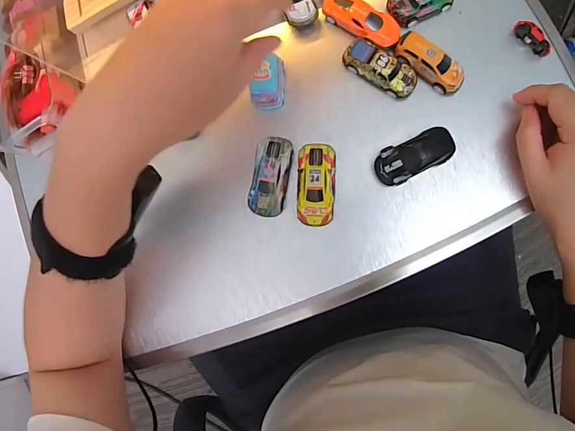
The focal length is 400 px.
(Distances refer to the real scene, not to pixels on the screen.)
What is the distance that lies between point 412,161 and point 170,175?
0.708 ft

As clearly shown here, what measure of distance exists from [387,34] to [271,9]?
0.134 metres

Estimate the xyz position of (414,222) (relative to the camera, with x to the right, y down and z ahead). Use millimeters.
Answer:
(105, 7, 318)

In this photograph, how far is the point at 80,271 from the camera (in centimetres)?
22.4

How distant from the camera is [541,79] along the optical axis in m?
0.302

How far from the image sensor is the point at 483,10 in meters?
0.309

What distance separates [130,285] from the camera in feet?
1.191

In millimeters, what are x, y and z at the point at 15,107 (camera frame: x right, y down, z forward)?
(-272, -104, 321)

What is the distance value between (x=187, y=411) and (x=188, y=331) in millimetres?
201

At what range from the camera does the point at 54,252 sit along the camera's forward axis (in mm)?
216

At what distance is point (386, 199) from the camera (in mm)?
323

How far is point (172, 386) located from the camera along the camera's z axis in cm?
104.9

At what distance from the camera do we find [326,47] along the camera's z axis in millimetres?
331

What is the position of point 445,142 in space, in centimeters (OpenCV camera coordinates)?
(13.0, -5.7, 30.5)

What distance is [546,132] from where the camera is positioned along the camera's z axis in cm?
26.8
